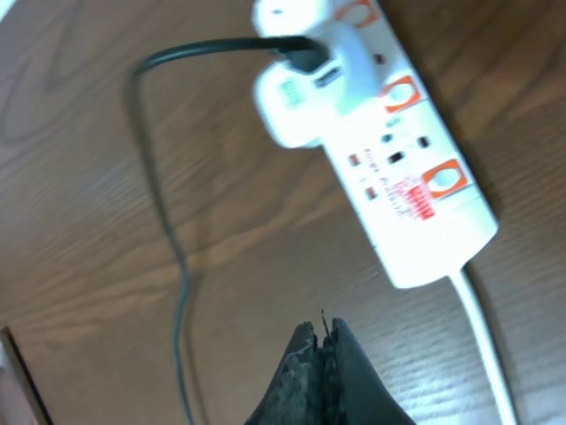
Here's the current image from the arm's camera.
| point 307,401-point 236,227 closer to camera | point 307,401 |
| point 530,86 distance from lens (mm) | 199 |
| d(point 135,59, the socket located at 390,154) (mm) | 252 |
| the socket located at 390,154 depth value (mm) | 214 |
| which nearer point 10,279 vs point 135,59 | point 135,59 |
